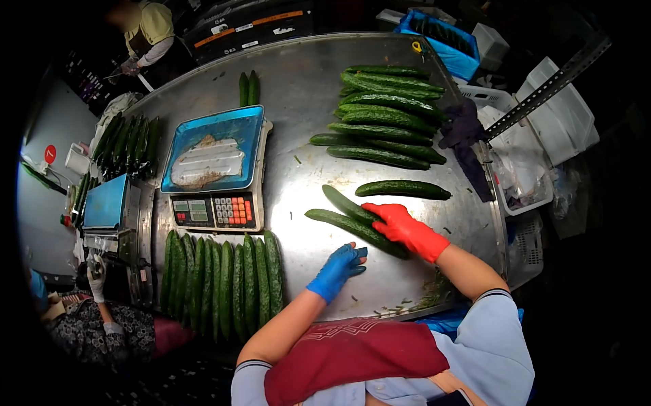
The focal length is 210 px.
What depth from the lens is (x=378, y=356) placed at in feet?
0.655

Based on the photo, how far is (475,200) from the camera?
0.491 meters

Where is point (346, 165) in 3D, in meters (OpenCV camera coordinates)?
(0.055, -0.099, 0.550)

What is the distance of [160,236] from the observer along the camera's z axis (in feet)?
1.858

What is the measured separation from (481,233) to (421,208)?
0.208 metres

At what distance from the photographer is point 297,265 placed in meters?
0.508

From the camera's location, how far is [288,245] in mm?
519

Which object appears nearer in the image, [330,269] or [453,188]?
[330,269]

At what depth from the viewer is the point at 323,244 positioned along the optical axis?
0.510 m

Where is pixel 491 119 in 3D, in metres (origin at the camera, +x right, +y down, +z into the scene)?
(0.723, -0.373, 0.646)

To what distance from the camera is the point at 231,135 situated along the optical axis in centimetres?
49.7

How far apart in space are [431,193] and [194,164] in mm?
638

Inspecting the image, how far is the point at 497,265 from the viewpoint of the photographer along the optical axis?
433 millimetres

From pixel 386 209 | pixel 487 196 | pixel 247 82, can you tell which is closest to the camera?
pixel 386 209

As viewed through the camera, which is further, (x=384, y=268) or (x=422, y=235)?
(x=384, y=268)

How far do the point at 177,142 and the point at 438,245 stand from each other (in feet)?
2.441

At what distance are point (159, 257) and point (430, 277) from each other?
33.88 inches

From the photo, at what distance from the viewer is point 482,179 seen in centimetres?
49.3

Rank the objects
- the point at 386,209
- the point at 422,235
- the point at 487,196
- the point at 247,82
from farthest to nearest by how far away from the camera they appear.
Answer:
the point at 247,82 → the point at 487,196 → the point at 386,209 → the point at 422,235

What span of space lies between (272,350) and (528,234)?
1487 mm

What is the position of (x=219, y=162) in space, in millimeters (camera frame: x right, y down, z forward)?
(-273, -102, 480)

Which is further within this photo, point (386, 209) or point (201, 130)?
point (201, 130)

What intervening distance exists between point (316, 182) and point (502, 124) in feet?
1.941
